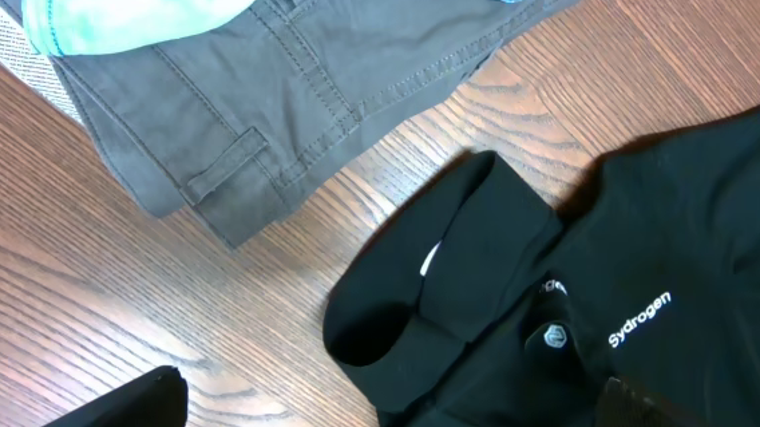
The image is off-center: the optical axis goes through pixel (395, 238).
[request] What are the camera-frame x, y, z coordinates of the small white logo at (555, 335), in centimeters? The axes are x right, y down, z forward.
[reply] [11.4, 6.9, 30.9]
